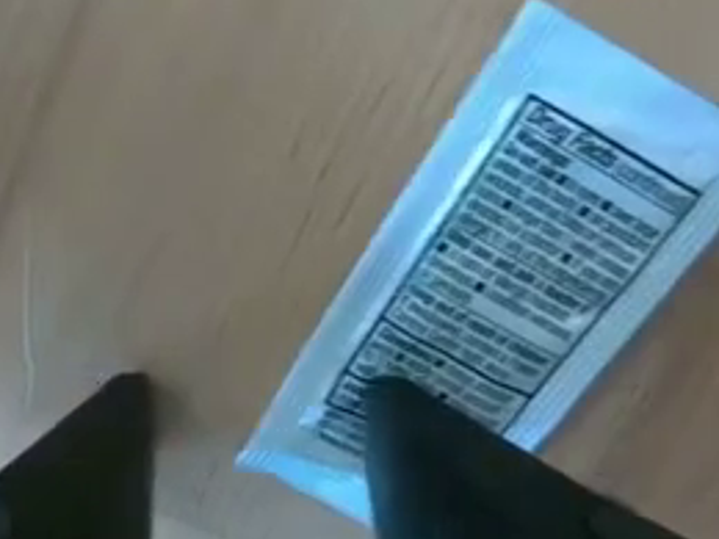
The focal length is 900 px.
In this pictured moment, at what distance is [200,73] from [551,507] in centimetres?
4.8

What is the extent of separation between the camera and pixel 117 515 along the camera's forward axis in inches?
2.90

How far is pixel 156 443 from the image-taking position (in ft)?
0.30

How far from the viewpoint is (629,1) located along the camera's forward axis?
87 millimetres

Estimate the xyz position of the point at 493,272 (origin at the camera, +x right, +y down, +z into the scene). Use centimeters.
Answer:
(1.3, 0.0, 9.4)

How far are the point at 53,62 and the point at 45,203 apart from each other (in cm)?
1.3

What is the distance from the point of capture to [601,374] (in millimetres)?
100

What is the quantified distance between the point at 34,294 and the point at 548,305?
0.05m

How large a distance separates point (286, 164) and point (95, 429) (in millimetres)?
31

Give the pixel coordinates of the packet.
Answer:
[518, 263]

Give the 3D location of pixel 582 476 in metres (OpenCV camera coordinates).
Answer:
(0.024, 0.023, 0.104)

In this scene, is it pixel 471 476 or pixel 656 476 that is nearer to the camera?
pixel 471 476

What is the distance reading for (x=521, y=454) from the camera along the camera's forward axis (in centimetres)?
8.7

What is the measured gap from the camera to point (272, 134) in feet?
0.28

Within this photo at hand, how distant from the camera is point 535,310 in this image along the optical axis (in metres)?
0.10

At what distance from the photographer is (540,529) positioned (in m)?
0.07
